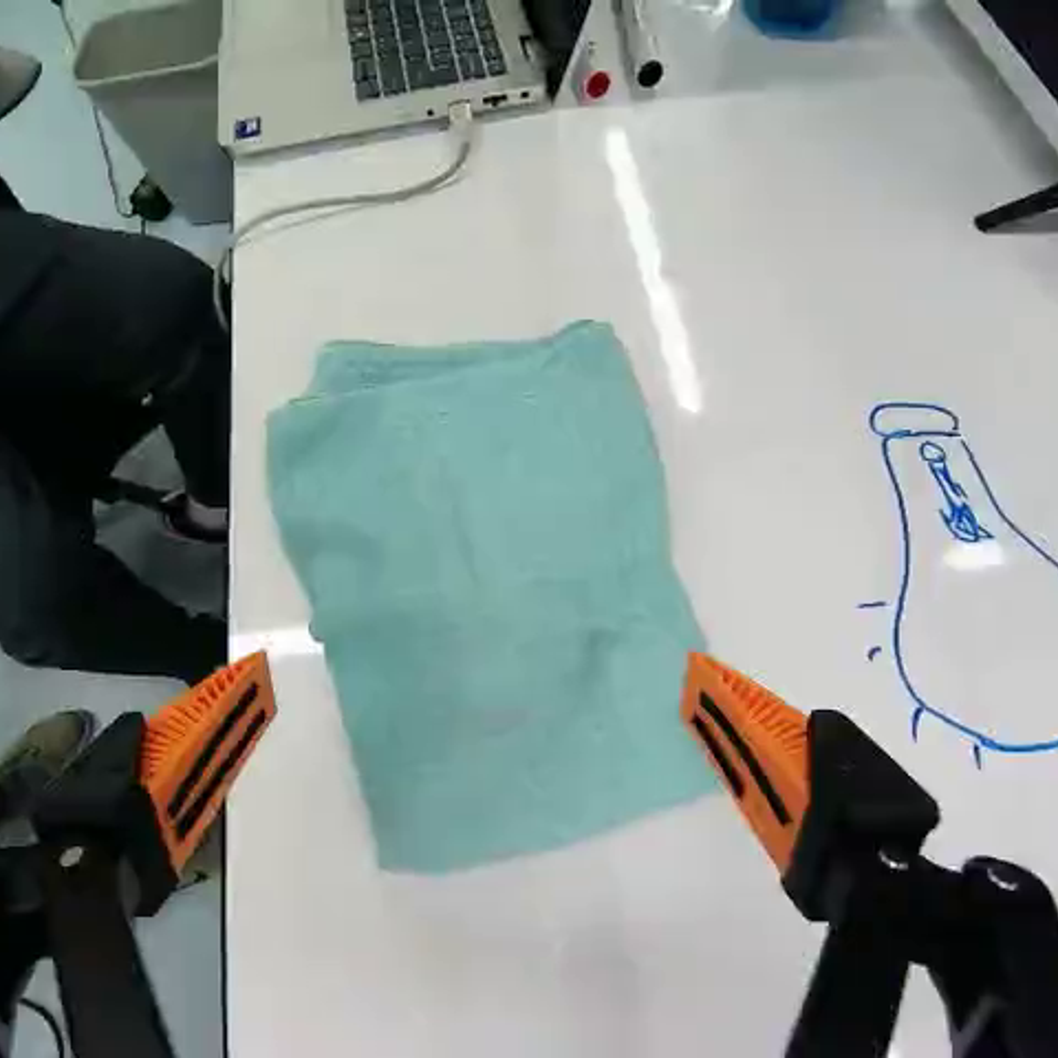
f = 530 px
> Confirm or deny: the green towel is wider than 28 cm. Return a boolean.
false
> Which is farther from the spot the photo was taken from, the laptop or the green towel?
the laptop
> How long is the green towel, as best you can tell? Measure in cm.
24.3 cm
